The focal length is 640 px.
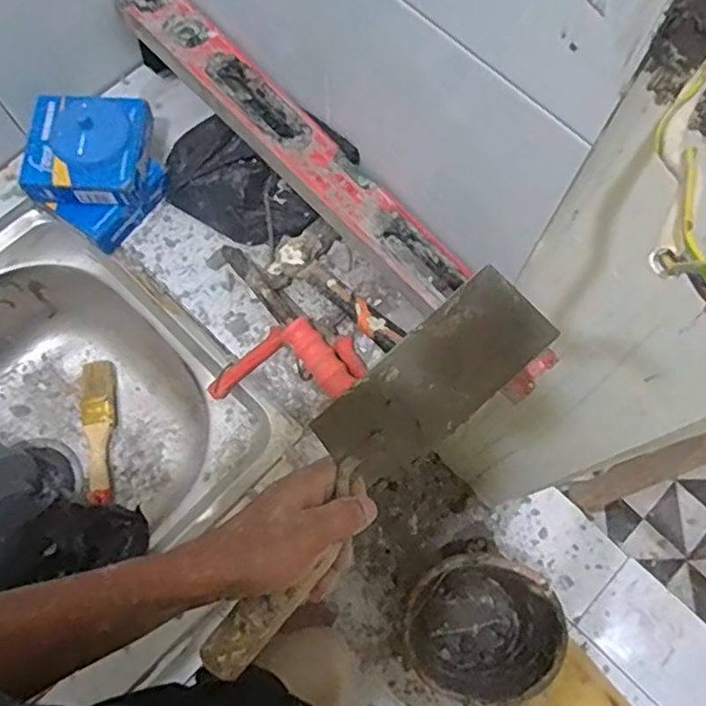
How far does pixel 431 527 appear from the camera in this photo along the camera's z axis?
56.36 inches

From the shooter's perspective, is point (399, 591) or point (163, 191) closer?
point (163, 191)

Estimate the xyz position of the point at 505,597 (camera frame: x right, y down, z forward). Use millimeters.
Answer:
(323, 520, 1362)

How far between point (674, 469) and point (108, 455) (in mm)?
1040

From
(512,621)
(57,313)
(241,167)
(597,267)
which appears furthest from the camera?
(512,621)

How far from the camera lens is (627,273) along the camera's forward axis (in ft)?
1.645

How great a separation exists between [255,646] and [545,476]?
0.655 metres

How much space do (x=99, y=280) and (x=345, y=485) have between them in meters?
0.391

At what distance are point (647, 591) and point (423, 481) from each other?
531 millimetres

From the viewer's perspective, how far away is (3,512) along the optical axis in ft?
2.191

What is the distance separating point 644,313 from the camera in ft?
1.737

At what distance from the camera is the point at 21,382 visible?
30.44 inches

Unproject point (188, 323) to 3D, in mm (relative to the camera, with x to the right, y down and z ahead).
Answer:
(-168, -30, 661)

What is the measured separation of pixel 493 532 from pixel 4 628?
1.166 m

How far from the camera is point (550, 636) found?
1.230 m

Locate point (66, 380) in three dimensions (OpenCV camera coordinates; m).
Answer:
(-0.347, 0.033, 0.780)

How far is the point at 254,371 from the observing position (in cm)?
64.2

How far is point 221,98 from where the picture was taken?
66.2cm

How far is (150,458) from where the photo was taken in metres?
0.745

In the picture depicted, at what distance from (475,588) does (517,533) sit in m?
0.154

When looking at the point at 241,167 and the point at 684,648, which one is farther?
the point at 684,648

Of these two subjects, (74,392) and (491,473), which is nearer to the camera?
(74,392)

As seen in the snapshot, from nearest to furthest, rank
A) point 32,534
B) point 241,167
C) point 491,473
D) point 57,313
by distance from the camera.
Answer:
point 32,534, point 241,167, point 57,313, point 491,473
